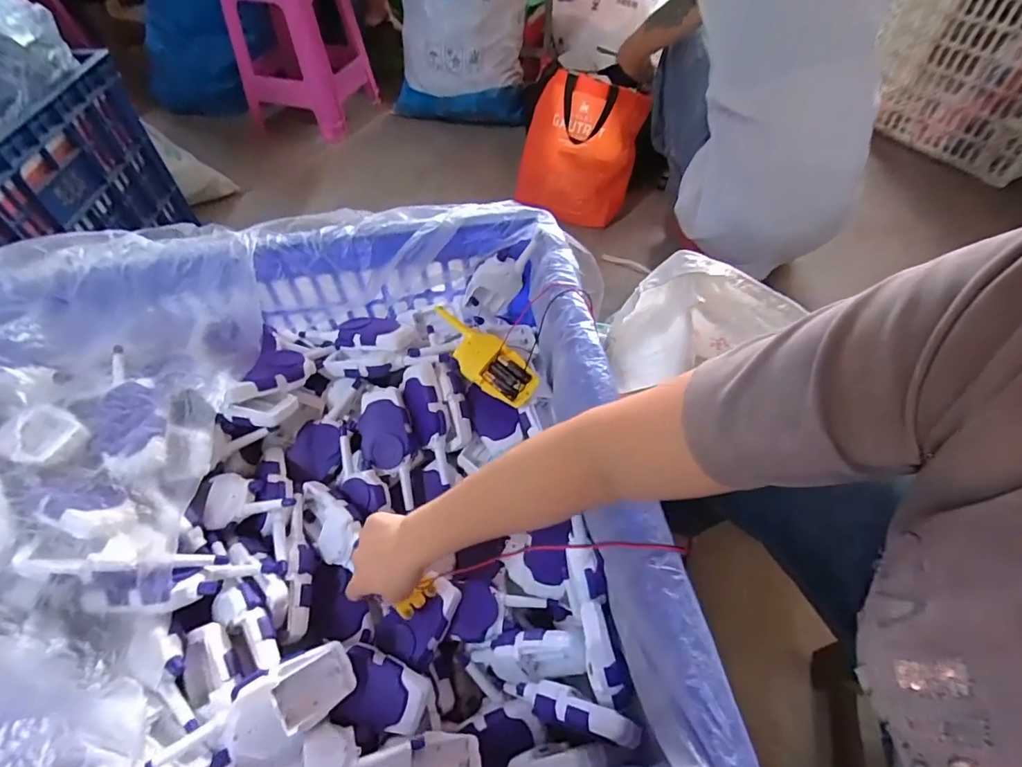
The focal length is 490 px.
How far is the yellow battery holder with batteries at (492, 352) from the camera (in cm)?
62.6
